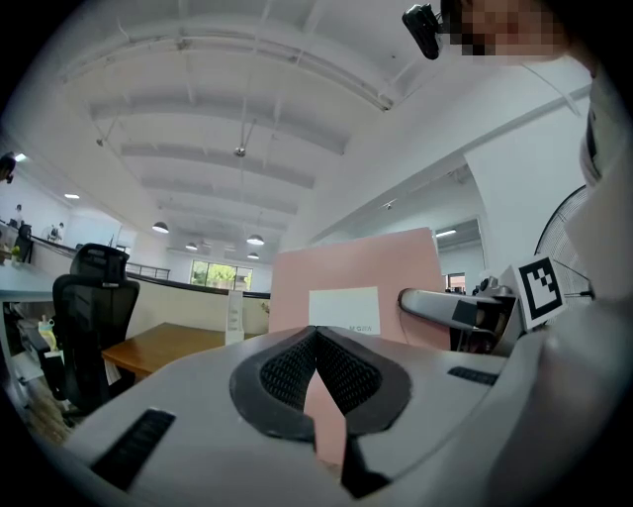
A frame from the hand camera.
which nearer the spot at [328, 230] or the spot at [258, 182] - the spot at [328, 230]
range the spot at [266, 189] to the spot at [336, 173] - 230 cm
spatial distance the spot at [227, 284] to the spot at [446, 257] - 959 cm
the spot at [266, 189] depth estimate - 401 cm
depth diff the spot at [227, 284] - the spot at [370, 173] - 481 cm
